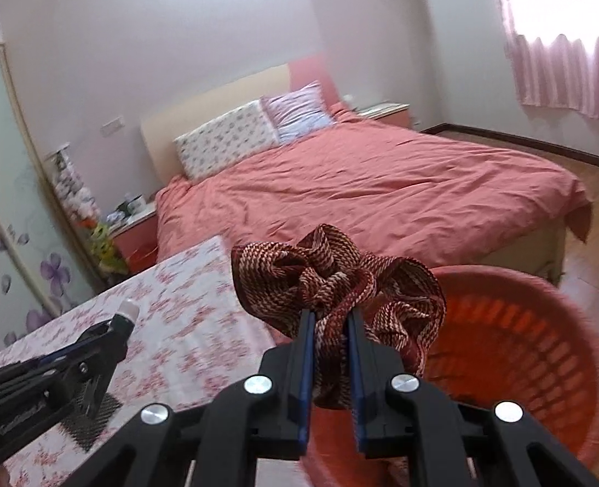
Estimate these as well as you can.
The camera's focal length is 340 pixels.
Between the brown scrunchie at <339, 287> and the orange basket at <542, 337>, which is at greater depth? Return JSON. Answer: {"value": "orange basket"}
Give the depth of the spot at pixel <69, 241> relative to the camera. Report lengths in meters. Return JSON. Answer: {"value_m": 2.20}
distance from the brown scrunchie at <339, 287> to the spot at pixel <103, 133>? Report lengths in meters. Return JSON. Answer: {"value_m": 2.66}
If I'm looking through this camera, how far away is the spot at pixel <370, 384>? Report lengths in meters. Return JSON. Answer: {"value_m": 0.08}
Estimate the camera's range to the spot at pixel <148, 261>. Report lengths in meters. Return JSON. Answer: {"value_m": 2.08}
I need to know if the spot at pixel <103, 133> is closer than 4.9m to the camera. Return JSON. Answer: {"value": true}
